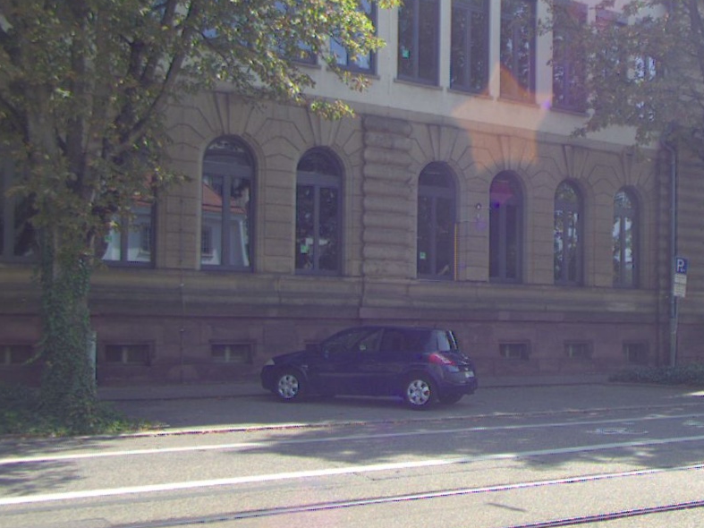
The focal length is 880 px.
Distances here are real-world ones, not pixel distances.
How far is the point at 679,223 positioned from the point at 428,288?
9.02m

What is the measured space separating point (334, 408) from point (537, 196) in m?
11.9

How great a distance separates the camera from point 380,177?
71.2ft

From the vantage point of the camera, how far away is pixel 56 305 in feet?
42.4

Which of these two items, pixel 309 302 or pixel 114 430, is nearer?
pixel 114 430

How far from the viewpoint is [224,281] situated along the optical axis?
789 inches

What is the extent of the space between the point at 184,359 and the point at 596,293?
1213 cm

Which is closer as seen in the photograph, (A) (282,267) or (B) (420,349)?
(B) (420,349)

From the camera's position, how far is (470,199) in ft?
75.6

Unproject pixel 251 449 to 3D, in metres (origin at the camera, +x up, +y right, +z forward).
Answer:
(-1.98, -1.09, 9.85)

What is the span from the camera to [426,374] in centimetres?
1545

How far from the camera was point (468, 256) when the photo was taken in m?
23.1

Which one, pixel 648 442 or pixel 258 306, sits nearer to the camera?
pixel 648 442

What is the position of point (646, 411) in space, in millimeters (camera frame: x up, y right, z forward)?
(-2340, 4880, 14080)

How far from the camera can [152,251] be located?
63.8ft

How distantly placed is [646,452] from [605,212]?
16756 mm

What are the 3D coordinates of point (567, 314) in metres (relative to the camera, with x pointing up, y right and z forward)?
(-1.36, 6.10, 24.33)

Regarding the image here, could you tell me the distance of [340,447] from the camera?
32.3 feet

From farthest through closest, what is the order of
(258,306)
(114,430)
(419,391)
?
1. (258,306)
2. (419,391)
3. (114,430)

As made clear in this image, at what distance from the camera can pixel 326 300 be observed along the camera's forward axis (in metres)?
20.8

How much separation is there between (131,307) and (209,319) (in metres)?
1.67

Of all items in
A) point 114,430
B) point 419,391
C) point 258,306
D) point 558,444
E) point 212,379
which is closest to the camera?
point 558,444

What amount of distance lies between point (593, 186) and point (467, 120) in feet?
15.5
